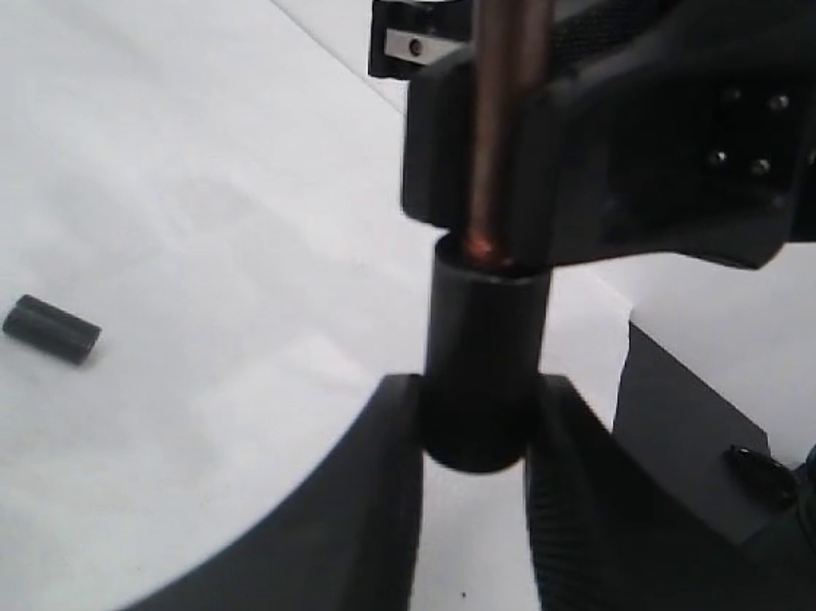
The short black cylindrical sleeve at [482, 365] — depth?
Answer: Looks like 100 millimeters.
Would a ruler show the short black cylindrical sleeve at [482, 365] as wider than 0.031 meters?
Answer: No
